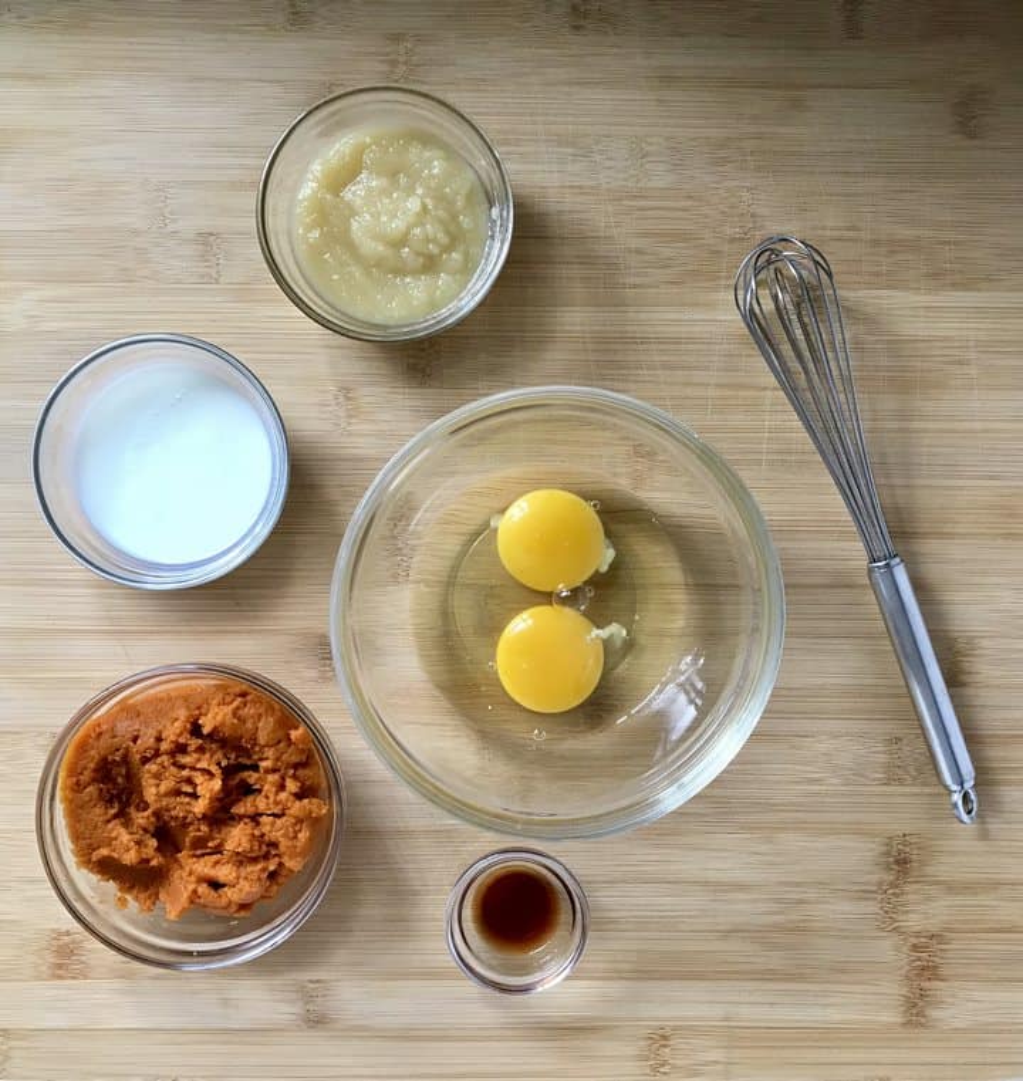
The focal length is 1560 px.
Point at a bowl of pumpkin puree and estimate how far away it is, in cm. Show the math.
Pixel: (191, 814)
Edges: (60, 897), (324, 735)
Apparent size = √((324 - 60)² + (897 - 735)²) = 310 px
Actual size ≈ 11.6 cm
Depth = focal length · actual size / apparent size = 1560 · 11.6 / 310 = 58.4 cm
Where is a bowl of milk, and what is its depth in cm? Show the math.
Pixel: (161, 462)
Edges: (58, 385), (263, 539)
Apparent size = √((263 - 58)² + (539 - 385)²) = 256 px
Actual size ≈ 9.8 cm
Depth = focal length · actual size / apparent size = 1560 · 9.8 / 256 = 59.7 cm
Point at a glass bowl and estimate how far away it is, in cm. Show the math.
Pixel: (468, 600)
Edges: (331, 621), (783, 608)
Apparent size = √((783 - 331)² + (621 - 608)²) = 452 px
Actual size ≈ 17.5 cm
Depth = focal length · actual size / apparent size = 1560 · 17.5 / 452 = 60.4 cm
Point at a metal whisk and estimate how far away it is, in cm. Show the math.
Pixel: (833, 424)
Edges: (769, 240), (973, 816)
Apparent size = √((973 - 769)² + (816 - 240)²) = 611 px
Actual size ≈ 23.5 cm
Depth = focal length · actual size / apparent size = 1560 · 23.5 / 611 = 60.0 cm
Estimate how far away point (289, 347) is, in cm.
60.9
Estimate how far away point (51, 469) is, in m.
0.598
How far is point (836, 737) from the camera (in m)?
0.606
